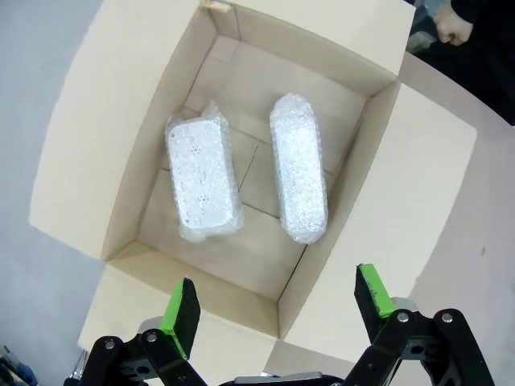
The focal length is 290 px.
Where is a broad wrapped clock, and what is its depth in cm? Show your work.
Position in the image: (203, 179)
Opposite edges: (194, 118), (213, 235)
Span in the image = sqrt((213 - 194)**2 + (235 - 118)**2) = 119 px
Physical span ~ 15.3 cm
Depth = focal length * physical span / span in the image = 290 * 15.3 / 119 = 37.3 cm
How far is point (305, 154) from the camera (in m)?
0.332
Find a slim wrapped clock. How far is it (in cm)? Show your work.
Position in the image: (298, 179)
Opposite edges: (290, 93), (308, 243)
Span in the image = sqrt((308 - 290)**2 + (243 - 93)**2) = 151 px
Physical span ~ 18.3 cm
Depth = focal length * physical span / span in the image = 290 * 18.3 / 151 = 35.1 cm
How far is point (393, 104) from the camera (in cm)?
29.3
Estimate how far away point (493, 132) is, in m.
0.390
